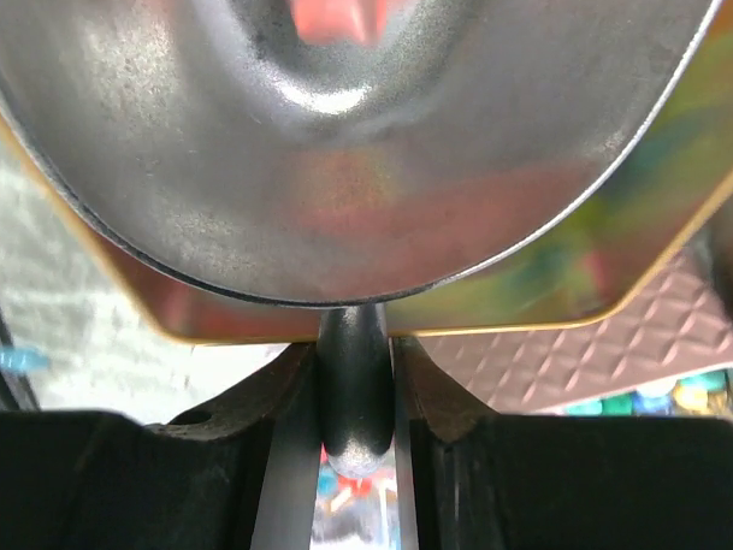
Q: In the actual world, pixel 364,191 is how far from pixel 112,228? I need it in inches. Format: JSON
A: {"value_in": 1.9}
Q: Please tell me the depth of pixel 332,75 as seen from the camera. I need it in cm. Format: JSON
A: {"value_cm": 10.0}
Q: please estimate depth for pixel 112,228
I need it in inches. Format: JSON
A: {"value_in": 3.0}
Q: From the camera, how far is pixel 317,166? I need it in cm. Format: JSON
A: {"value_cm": 10.2}
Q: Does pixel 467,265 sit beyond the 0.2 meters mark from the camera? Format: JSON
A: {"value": false}
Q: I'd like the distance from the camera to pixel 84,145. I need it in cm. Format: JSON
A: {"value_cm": 7.4}
